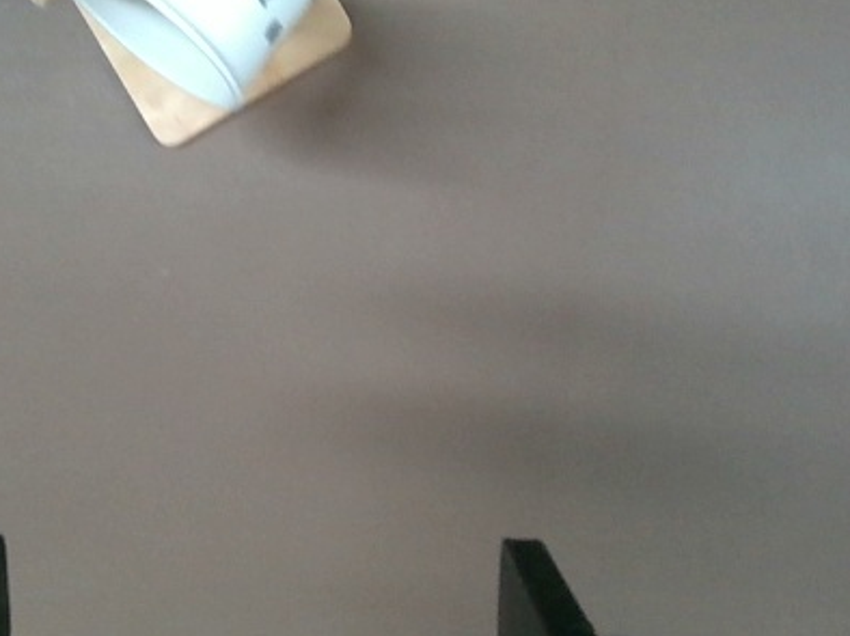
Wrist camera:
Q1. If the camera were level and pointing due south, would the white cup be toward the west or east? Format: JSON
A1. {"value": "east"}

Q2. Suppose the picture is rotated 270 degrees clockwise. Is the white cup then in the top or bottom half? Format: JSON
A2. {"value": "bottom"}

